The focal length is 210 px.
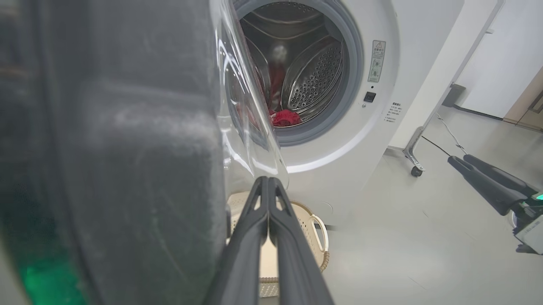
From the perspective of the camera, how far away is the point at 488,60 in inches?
91.34

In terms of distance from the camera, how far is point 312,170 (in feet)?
1.750

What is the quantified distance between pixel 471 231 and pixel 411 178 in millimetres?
316

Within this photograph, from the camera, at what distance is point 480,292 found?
1.915 feet

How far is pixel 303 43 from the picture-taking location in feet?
2.176

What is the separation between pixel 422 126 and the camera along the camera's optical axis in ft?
3.558

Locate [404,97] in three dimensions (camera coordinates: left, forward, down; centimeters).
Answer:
(-27.6, 42.3, -10.3)

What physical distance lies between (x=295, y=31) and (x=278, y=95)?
221 mm

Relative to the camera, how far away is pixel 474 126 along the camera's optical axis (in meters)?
2.124

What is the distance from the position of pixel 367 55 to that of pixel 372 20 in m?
0.061

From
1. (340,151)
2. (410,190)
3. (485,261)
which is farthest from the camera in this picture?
(410,190)

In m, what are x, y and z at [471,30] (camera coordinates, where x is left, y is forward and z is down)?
(-0.837, 0.816, -0.488)

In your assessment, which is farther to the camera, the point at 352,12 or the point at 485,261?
the point at 485,261

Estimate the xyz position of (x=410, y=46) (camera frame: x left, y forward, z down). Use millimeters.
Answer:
(-256, 371, -185)

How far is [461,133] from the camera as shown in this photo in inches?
72.97

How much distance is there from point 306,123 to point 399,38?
0.247 metres

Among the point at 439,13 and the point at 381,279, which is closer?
the point at 439,13

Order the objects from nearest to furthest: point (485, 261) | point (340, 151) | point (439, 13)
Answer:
point (439, 13) → point (340, 151) → point (485, 261)

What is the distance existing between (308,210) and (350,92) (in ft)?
1.011

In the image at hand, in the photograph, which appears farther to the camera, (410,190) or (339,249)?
(410,190)

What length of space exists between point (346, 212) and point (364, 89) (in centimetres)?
37.0

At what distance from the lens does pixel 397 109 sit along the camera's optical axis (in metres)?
0.438

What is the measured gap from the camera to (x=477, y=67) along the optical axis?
2391mm
